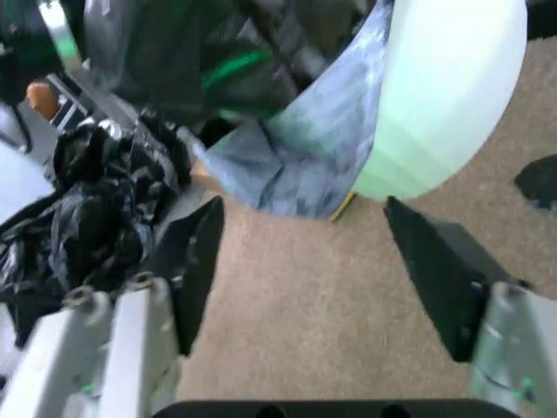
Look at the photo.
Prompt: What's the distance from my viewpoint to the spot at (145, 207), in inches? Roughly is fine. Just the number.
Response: 34

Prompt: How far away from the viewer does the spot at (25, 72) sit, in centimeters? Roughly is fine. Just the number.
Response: 23

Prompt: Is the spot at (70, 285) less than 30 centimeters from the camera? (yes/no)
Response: No

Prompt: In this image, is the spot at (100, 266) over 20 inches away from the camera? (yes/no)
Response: Yes

